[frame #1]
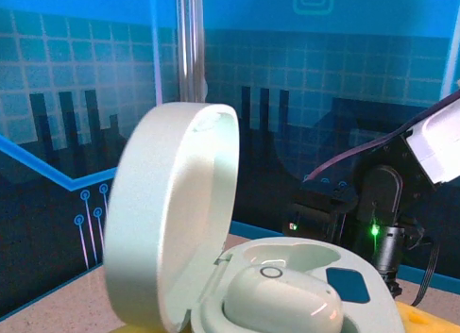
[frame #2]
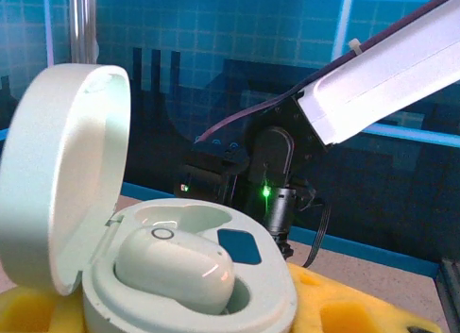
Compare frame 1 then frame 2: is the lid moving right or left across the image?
Left.
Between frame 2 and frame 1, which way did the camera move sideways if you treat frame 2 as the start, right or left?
Left.
